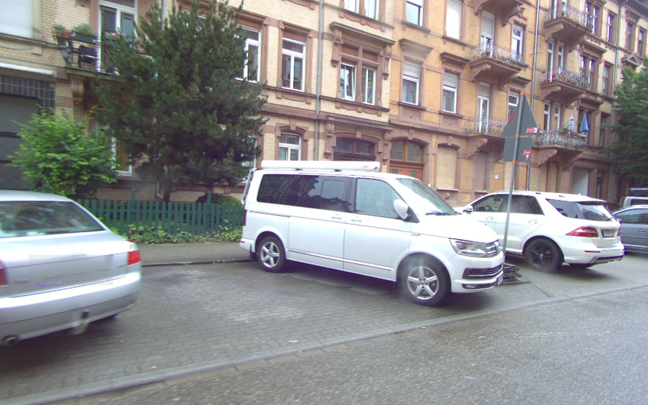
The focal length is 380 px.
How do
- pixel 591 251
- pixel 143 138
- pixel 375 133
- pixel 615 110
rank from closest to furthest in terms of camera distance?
pixel 591 251, pixel 143 138, pixel 375 133, pixel 615 110

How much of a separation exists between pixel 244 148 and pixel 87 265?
8.05 m

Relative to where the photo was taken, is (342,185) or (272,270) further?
(272,270)

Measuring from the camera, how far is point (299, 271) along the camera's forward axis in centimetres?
713

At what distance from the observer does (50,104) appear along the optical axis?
1087 centimetres

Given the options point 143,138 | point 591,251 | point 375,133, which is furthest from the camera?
point 375,133

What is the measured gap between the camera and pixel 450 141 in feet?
65.8

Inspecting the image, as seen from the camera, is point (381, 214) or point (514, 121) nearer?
point (381, 214)

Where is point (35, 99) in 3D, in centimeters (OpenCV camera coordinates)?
(-824, -282, 1066)

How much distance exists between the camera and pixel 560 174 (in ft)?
83.6

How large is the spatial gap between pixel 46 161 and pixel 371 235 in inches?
295

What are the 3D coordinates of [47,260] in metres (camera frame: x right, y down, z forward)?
(-2.33, 0.46, 3.13)

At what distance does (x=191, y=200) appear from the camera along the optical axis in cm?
1118

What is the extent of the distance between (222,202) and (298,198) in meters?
4.50

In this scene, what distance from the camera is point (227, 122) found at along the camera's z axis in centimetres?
984

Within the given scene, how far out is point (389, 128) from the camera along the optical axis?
1785cm

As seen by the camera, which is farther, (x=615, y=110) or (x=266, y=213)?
(x=615, y=110)

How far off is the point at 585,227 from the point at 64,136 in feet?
39.3

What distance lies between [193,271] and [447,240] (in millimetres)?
4362

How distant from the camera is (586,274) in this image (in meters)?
8.43

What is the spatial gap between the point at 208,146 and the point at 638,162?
2848 cm

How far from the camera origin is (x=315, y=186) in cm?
661

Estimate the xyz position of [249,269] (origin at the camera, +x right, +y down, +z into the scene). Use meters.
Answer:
(-1.46, 1.26, 7.37)
